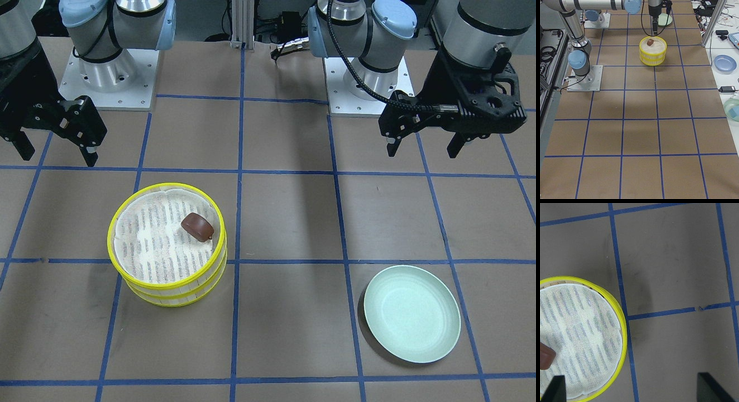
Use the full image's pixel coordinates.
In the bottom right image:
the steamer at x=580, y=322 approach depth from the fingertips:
0.24 m
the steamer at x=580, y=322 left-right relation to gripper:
left
